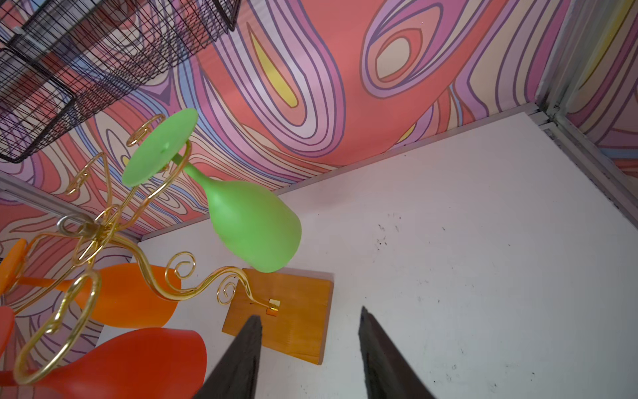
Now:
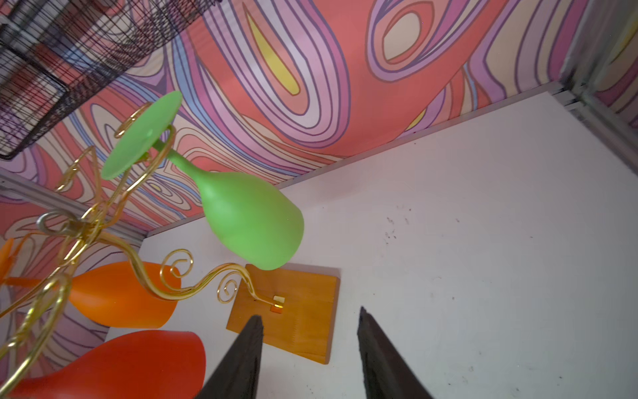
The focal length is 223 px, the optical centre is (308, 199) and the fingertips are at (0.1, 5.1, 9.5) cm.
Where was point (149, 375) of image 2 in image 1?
[155, 370]
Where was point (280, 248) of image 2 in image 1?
[279, 252]
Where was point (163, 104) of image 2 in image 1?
[179, 119]
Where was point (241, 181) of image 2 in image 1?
[246, 189]
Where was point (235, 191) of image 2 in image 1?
[240, 198]
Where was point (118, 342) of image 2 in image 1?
[125, 338]
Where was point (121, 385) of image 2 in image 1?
[129, 378]
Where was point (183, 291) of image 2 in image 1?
[186, 291]
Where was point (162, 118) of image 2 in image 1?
[180, 133]
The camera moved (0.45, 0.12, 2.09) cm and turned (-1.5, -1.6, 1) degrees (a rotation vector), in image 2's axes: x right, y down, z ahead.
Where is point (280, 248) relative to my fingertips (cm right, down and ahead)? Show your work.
Same point in image 1: (279, 252)
Lens distortion: small
Without the rotation = (279, 252) rotated by (1.5, 1.6, -1) degrees = (286, 246)
Shift in x = 286 − 280 = 6 px, too small to triangulate
Depth ≈ 24.0 cm
Right of the camera ≈ -3.0 cm
Down from the camera ≈ 4.9 cm
From the fingertips = (right, down, depth) − fingertips = (-3.0, 4.9, 24.0) − (0.1, 5.1, 9.5) = (-3.1, -0.2, 14.5) cm
Would the fingertips close on that exact spot? no
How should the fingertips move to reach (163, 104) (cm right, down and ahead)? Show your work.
Same point in image 1: (179, 119)
Lens distortion: small
Without the rotation = (179, 119) rotated by (1.5, 1.6, -1) degrees = (185, 116)
Shift in x = 185 − 163 = 22 px
Pixels from centre = 185 − 308 = -123 px
Depth = (focal length × move right − pixels from centre × move ahead) ÷ shift = (223 × 0.45 − (-123) × 2.09) ÷ 22 = (100.35 − (-257.07)) ÷ 22 = 357.42 ÷ 22 = 16.2 cm
Right of the camera ≈ -10.5 cm
Down from the camera ≈ -6.4 cm
From the fingertips = (right, down, depth) − fingertips = (-10.5, -6.4, 16.2) − (0.1, 5.1, 9.5) = (-10.6, -11.5, 6.7) cm
Would the fingertips close on that exact spot? no
